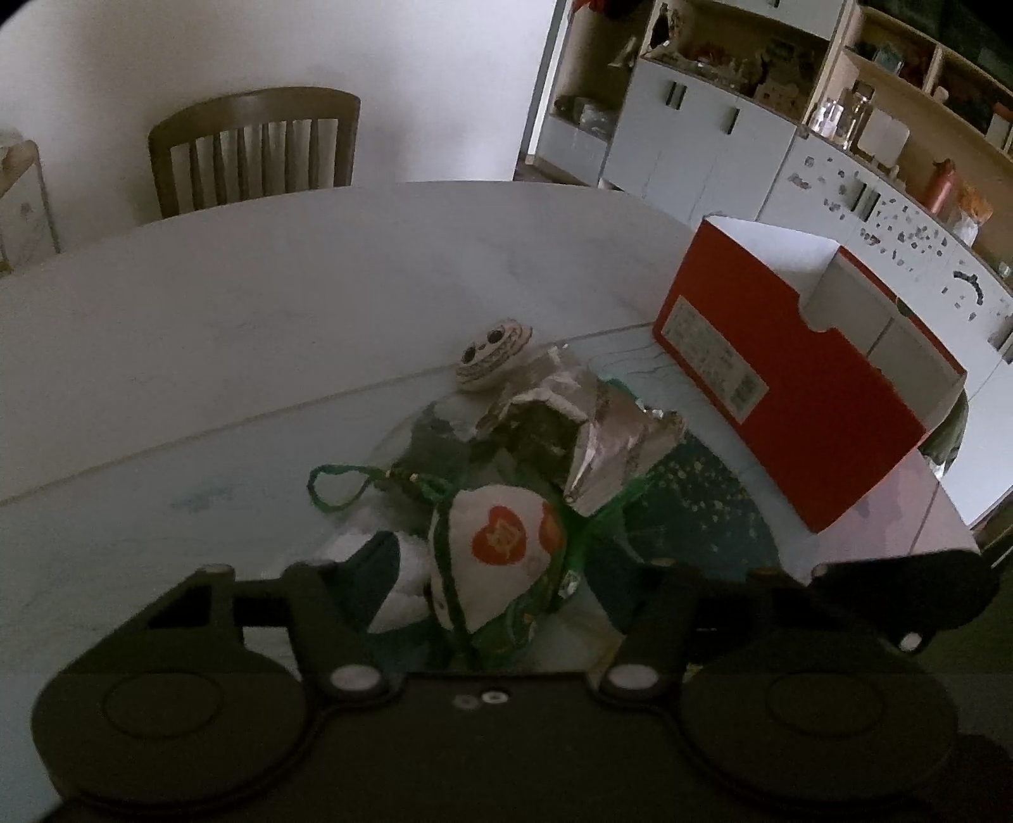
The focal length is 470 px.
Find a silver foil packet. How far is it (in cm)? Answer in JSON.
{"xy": [620, 442], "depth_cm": 21.4}
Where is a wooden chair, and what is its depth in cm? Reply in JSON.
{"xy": [253, 111], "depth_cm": 66.1}
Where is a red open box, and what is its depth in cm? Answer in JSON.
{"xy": [791, 392], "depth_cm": 24.8}
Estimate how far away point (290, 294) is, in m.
0.295
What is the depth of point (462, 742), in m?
0.047
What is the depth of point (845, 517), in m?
0.262
